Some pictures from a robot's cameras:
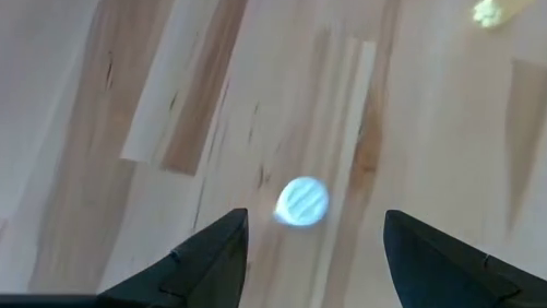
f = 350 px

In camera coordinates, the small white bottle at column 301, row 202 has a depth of 0.13 m.
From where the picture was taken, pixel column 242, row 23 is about 0.23 m away.
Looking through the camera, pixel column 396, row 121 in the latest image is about 0.22 m away.
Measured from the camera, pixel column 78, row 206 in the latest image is 0.20 m away.
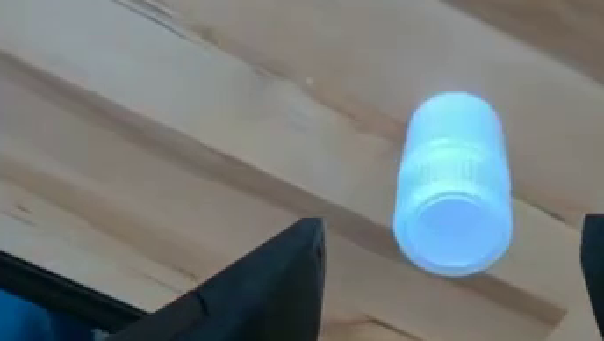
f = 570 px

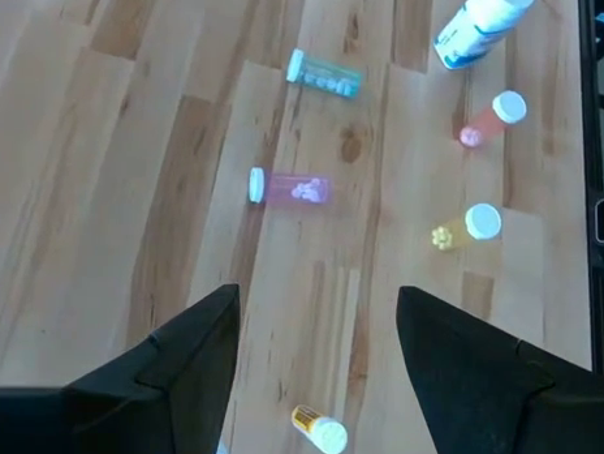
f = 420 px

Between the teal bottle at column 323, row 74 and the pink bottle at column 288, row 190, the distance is 0.11 m.
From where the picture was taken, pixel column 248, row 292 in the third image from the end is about 0.20 m away.
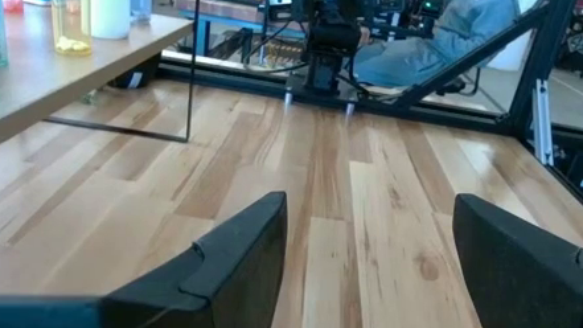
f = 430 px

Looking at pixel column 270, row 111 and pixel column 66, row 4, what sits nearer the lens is pixel column 66, row 4.
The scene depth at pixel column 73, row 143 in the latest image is 0.50 m.
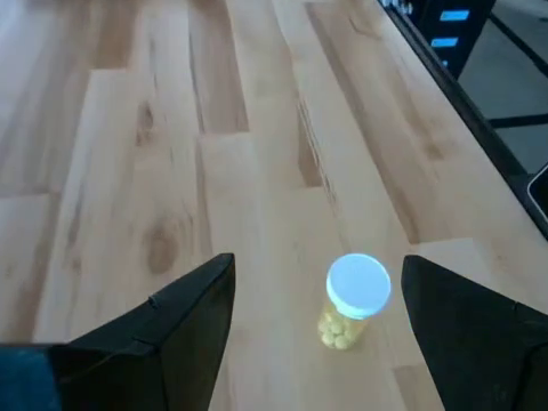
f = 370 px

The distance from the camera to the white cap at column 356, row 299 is 0.15 m.
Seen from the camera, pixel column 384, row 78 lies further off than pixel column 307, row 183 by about 0.08 m.
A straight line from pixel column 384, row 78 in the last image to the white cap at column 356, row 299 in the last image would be 0.27 m long.
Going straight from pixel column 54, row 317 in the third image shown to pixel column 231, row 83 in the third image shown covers 0.24 m.
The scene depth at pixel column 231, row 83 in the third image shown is 0.37 m.
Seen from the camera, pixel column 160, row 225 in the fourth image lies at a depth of 0.39 m.
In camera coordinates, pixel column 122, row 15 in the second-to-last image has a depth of 0.36 m.
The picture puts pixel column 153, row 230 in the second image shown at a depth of 0.26 m.
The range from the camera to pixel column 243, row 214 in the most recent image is 0.25 m.
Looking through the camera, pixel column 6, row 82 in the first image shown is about 0.21 m away.
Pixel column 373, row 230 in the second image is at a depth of 0.23 m.
